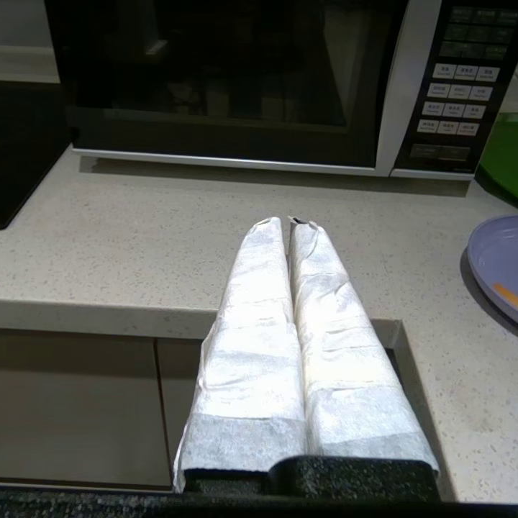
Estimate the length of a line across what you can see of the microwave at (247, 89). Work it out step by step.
Real size ≈ 46.6 cm
Edge pixels: (62, 89), (506, 89)
Apparent size = 506 - 62 = 444 px
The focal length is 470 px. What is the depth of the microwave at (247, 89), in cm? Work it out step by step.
Depth = focal length · real size / apparent size = 470 · 46.6 / 444 = 49.3 cm
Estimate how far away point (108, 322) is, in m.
0.40
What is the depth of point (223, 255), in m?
0.46
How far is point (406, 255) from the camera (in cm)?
47.2
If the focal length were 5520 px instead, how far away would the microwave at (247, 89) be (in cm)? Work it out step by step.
Depth = focal length · real size / apparent size = 5520 · 46.6 / 444 = 579.4 cm
